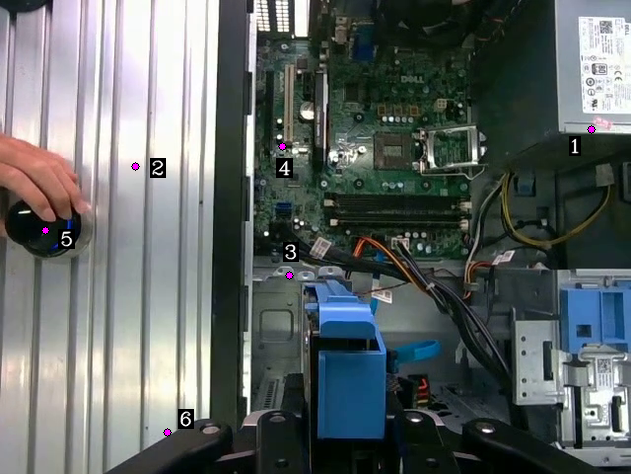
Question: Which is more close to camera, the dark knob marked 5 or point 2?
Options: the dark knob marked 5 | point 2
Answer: the dark knob marked 5

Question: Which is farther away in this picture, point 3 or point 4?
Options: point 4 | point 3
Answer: point 4

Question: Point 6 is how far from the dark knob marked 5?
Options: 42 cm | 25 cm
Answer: 25 cm

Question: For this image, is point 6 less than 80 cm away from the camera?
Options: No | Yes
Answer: Yes

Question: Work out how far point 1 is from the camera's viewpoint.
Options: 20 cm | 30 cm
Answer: 30 cm

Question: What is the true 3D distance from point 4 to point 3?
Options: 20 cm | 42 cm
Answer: 20 cm

